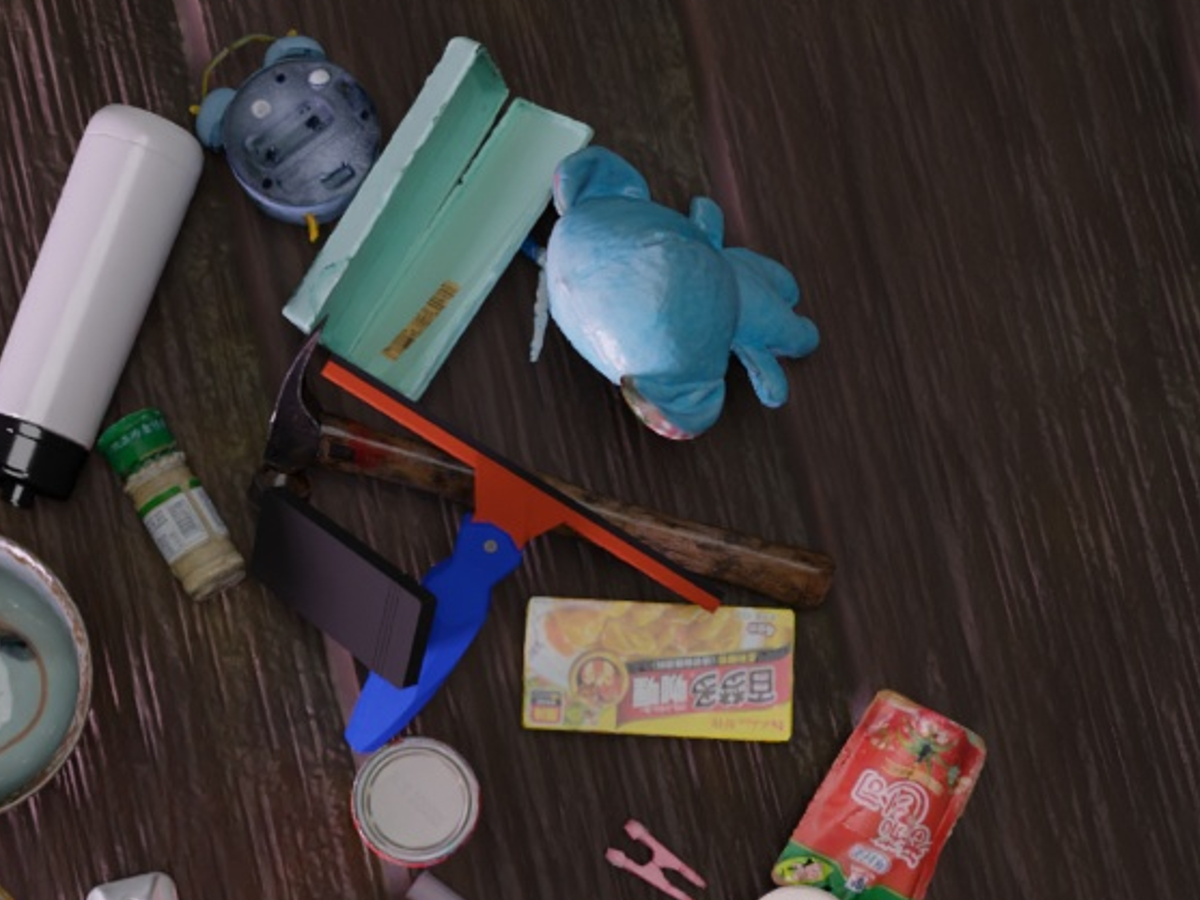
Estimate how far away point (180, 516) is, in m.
1.097
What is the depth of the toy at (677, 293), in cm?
110.4
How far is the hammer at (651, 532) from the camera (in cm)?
110.7
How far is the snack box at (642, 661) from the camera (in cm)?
112.1
